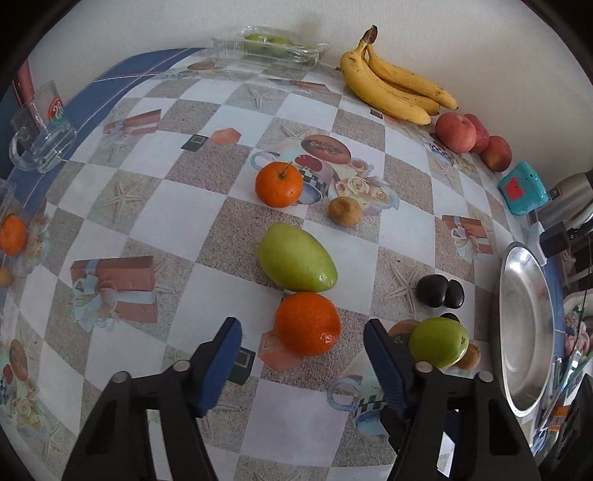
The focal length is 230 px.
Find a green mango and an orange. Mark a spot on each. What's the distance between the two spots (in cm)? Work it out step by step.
Green mango: at (297, 262), depth: about 13.0 cm
Orange: at (307, 323), depth: about 11.7 cm
Offset in the image plane: about 3.3 cm
Depth offset = 13.0 - 11.7 = 1.3 cm
Distance = sqrt(offset in the image plane^2 + depth offset^2) = sqrt(3.3^2 + 1.3^2) = 3.5 cm
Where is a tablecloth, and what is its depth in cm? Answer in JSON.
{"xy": [178, 237], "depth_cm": 15.4}
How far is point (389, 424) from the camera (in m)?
0.114
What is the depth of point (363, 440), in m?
0.125
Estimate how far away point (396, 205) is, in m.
0.206
